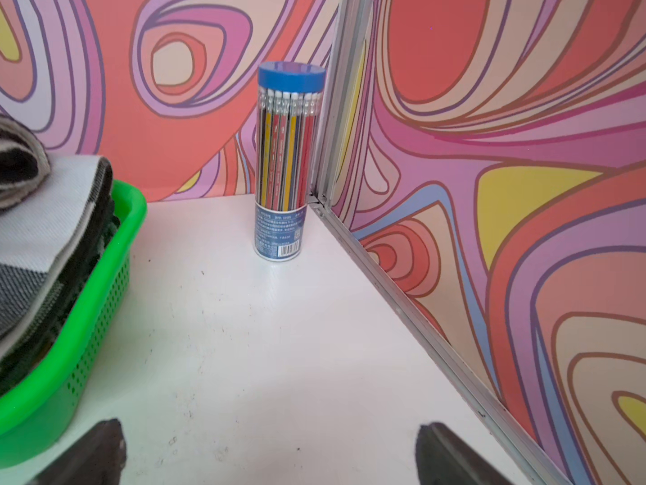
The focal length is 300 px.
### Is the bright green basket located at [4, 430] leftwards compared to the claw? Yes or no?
Yes

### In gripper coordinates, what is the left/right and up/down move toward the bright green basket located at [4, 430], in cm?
13.3 cm left, 4.2 cm down

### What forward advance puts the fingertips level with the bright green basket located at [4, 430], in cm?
~3.4 cm

